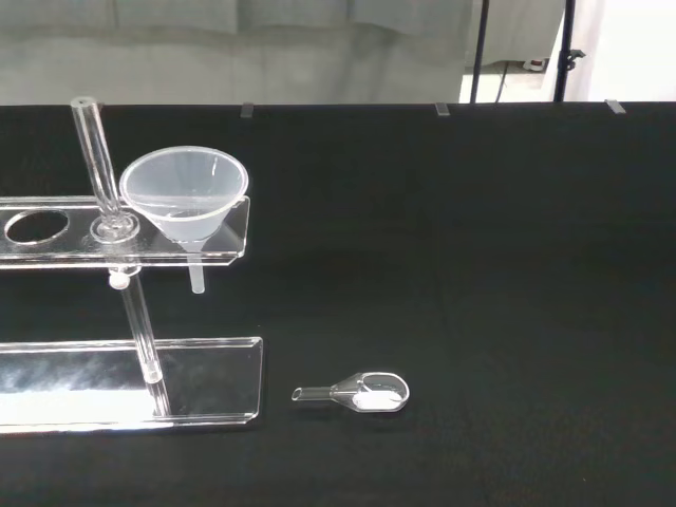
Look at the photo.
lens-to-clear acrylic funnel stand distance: 23.7 inches
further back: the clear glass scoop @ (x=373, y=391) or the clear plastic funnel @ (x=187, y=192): the clear glass scoop
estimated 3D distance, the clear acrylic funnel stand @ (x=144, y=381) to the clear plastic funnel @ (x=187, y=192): 8.2 inches
